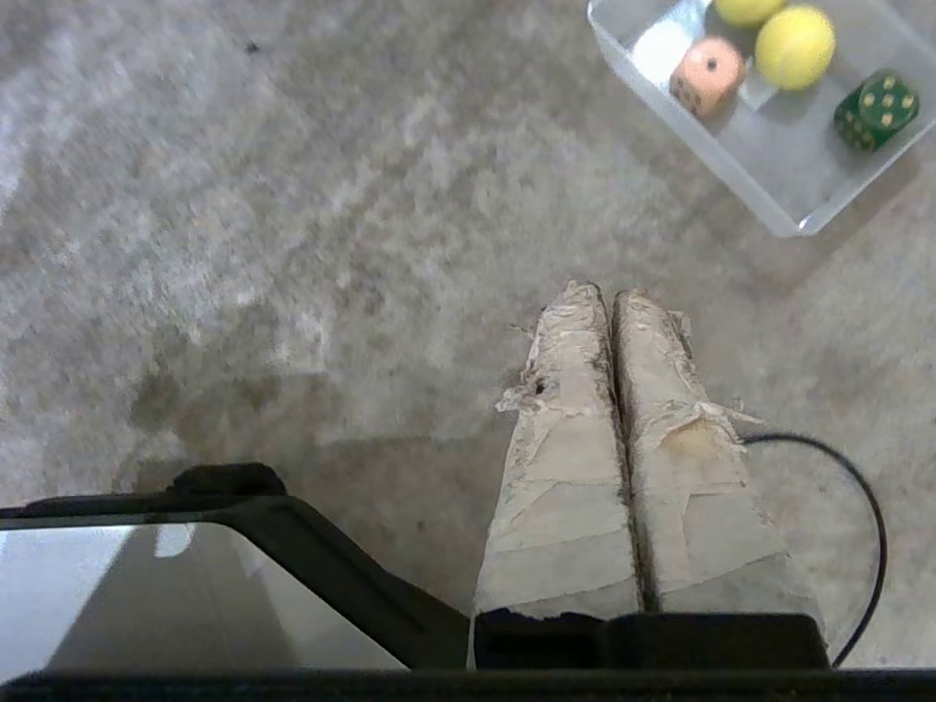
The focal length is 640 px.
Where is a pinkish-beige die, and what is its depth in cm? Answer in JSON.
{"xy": [705, 75], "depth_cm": 54.8}
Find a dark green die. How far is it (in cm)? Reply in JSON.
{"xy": [877, 110], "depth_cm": 53.4}
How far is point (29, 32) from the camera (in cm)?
66.2
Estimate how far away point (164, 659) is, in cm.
36.2
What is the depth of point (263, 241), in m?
0.631
